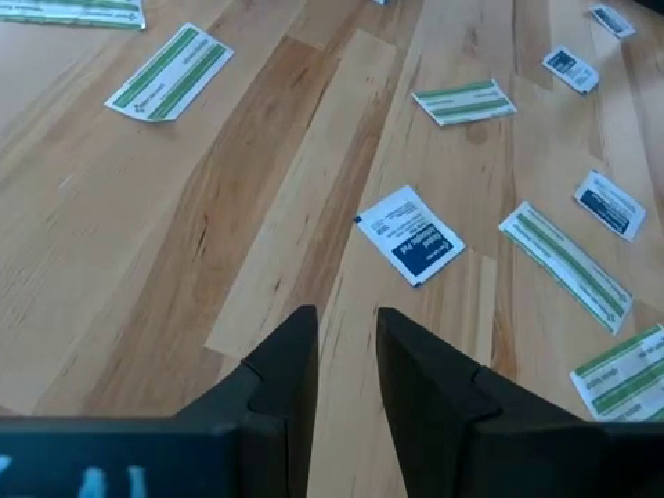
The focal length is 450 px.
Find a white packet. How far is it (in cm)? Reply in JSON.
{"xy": [411, 235], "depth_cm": 25.1}
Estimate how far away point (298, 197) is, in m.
0.242
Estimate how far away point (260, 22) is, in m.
0.313
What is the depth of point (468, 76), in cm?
35.7
